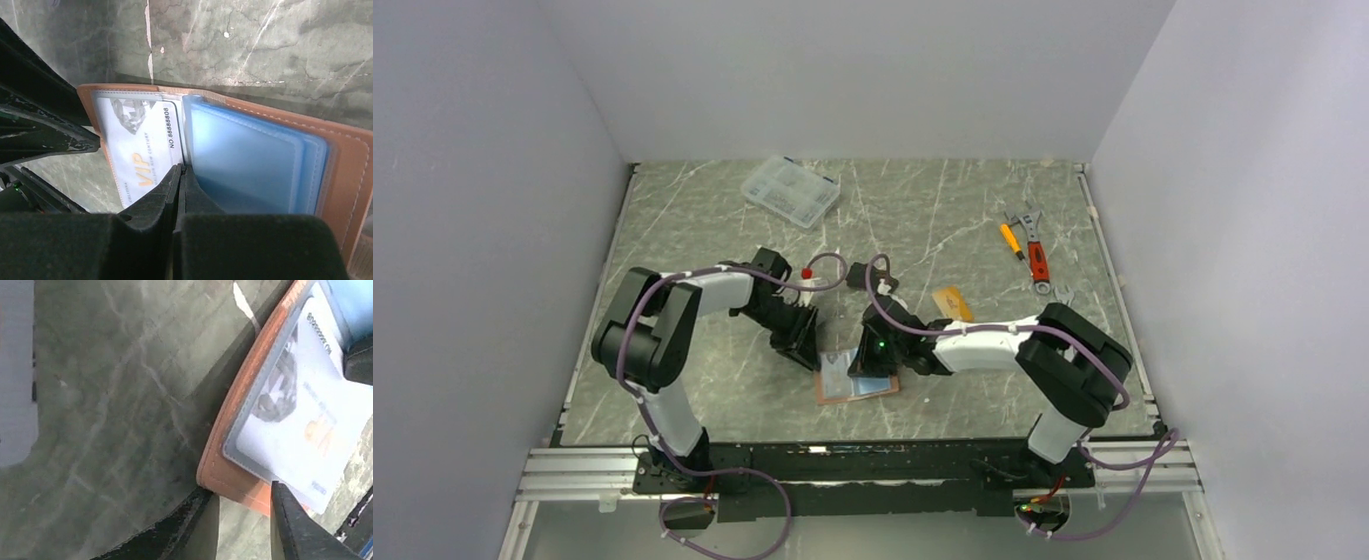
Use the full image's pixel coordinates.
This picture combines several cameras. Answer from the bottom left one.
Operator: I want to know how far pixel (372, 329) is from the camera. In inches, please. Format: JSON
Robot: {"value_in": 6.1}
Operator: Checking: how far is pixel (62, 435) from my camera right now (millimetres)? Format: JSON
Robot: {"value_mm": 109}
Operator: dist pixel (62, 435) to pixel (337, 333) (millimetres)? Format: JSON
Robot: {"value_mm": 101}
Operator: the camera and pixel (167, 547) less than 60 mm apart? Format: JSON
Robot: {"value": false}
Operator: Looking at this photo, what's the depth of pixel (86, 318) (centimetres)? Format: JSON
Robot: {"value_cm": 9.9}
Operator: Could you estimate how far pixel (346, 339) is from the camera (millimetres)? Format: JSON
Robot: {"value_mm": 156}
